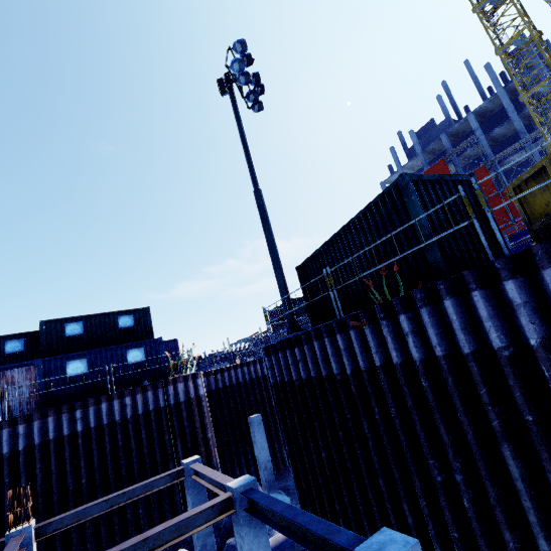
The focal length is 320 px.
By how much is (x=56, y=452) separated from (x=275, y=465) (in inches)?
527

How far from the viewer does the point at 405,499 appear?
651 centimetres

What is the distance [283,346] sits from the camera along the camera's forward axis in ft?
33.7

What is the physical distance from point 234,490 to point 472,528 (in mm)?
5089

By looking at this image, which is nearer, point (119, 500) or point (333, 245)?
point (333, 245)

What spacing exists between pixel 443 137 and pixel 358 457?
161 feet

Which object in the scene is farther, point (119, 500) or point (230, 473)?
point (230, 473)

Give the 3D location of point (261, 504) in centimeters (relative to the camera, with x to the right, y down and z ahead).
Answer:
(-28, 487, 692)

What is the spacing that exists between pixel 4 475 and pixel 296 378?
41.8ft

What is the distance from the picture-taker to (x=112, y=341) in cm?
2092

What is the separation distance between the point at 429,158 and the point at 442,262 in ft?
171

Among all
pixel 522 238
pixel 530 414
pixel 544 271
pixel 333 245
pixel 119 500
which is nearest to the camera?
pixel 544 271

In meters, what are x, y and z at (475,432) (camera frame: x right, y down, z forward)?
(3.31, 2.58, 5.20)

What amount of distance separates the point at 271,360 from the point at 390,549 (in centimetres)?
713

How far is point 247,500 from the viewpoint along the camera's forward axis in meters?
7.93

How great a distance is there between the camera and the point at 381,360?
6777mm

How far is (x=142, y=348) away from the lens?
1929cm

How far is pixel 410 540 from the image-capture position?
13.6ft

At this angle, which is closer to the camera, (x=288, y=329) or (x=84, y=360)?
(x=288, y=329)

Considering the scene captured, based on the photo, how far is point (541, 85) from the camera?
81.4 feet

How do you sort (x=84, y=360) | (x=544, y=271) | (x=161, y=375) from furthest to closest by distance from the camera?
(x=161, y=375)
(x=84, y=360)
(x=544, y=271)

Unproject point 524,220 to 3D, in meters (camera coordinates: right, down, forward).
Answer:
(5.19, -1.16, 6.50)

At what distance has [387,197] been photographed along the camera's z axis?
7548mm
